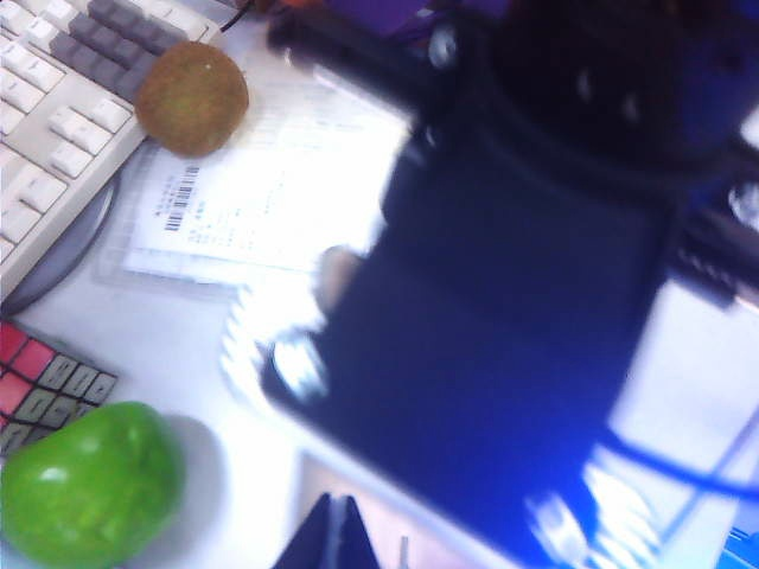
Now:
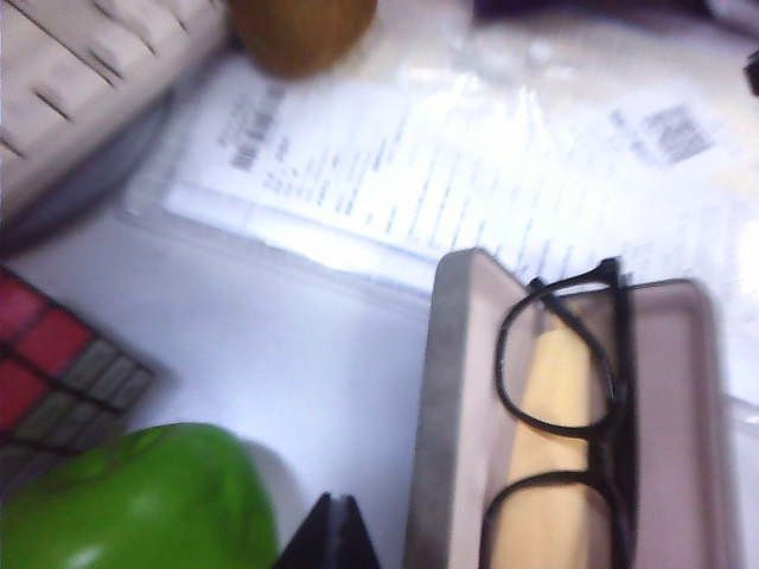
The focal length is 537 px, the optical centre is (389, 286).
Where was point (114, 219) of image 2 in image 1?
[86, 277]
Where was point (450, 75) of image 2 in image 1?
[317, 132]
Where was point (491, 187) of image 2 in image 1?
[350, 211]
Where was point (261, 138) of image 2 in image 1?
[185, 205]
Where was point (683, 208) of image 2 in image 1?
hidden
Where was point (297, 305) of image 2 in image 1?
[214, 318]
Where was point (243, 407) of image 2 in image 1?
[180, 394]
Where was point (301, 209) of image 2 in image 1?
[213, 249]
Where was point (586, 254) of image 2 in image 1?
hidden
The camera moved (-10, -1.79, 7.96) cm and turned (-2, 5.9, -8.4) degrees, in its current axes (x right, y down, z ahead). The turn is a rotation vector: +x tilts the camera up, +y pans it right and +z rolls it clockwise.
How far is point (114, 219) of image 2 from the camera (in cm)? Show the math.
In image 1: (86, 277)
Lens distortion: small
With the camera's turn undone = (86, 277) rotated by (2, -5.9, 8.4) degrees = (14, 206)
Shift in x = 14 - 114 = -100 px
Pixels from centre = 14 - 389 = -375 px
Depth = (focal length · move right - pixels from centre · move ahead) / shift = (537 · (-10) - (-375) · 7.96) / (-100) = (-5370 - (-2985)) / (-100) = -2385 / (-100) = 23.9 cm
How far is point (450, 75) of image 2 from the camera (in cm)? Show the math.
In image 1: (317, 132)
Lens distortion: small
With the camera's turn undone = (317, 132) rotated by (2, -5.9, 8.4) degrees = (284, 95)
Shift in x = 284 - 450 = -166 px
Pixels from centre = 284 - 389 = -105 px
Depth = (focal length · move right - pixels from centre · move ahead) / shift = (537 · (-10) - (-105) · 7.96) / (-166) = (-5370 - (-835.8)) / (-166) = -4534.2 / (-166) = 27.3 cm
